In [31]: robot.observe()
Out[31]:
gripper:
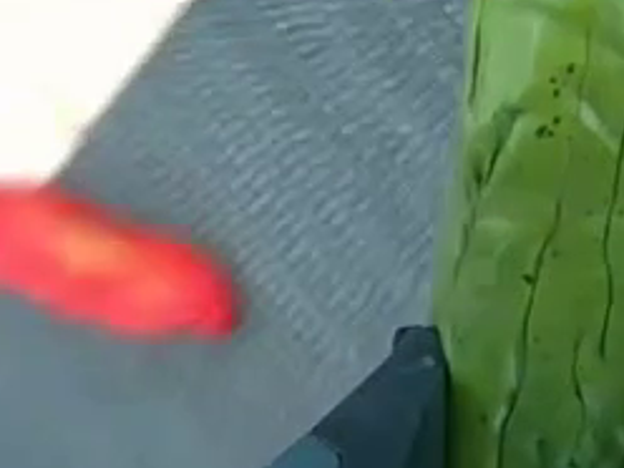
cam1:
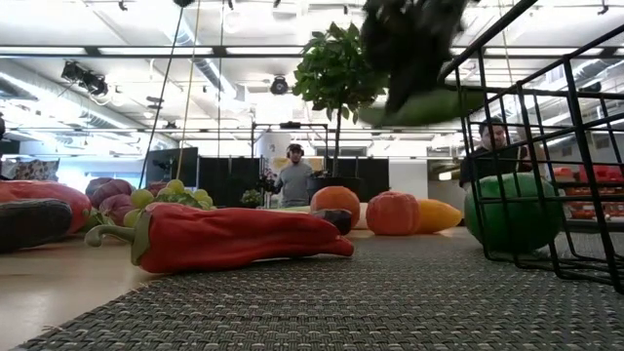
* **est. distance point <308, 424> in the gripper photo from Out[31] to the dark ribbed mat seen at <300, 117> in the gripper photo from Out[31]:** 4 inches
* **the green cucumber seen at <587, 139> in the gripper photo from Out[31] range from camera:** 3 inches
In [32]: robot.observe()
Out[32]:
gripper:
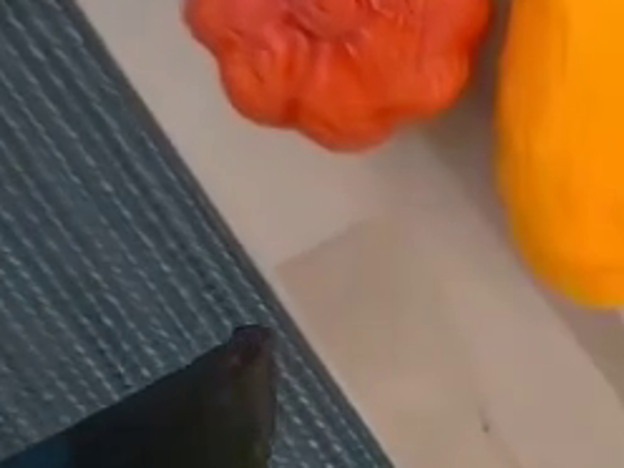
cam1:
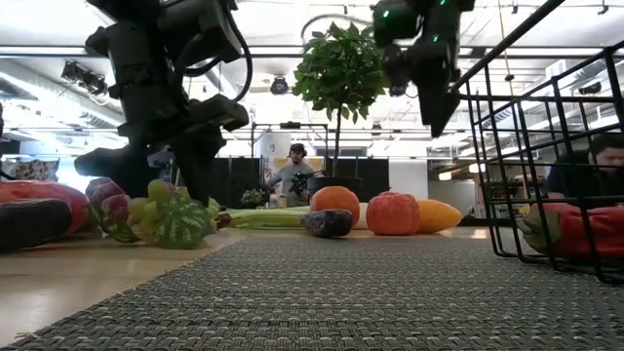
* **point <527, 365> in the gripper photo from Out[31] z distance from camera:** 3 inches
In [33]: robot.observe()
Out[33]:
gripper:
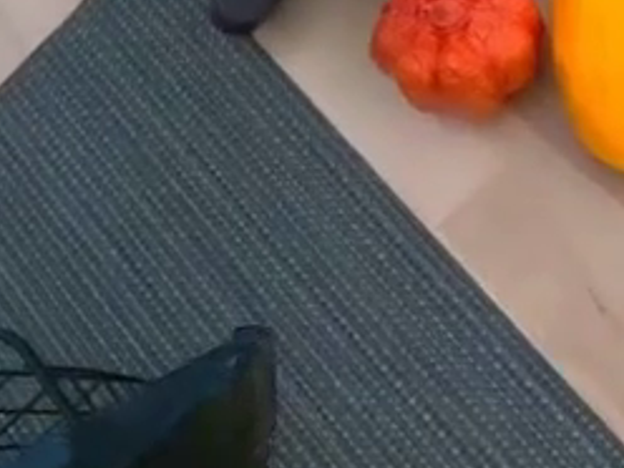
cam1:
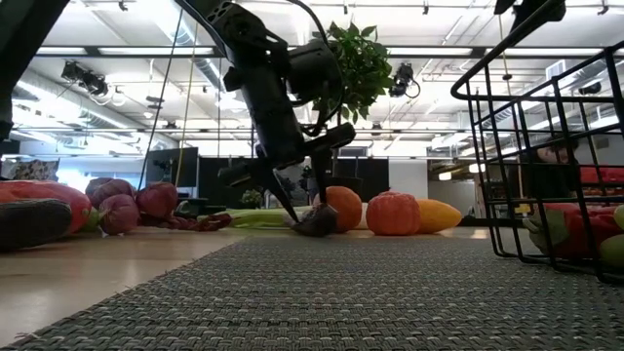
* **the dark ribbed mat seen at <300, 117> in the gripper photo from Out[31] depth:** 11 inches
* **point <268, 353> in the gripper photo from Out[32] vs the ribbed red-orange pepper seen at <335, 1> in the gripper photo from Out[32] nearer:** point <268, 353> in the gripper photo from Out[32]
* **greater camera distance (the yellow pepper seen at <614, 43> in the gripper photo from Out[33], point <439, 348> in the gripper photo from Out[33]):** point <439, 348> in the gripper photo from Out[33]
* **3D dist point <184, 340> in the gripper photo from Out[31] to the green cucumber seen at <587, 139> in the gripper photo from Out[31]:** 10 inches
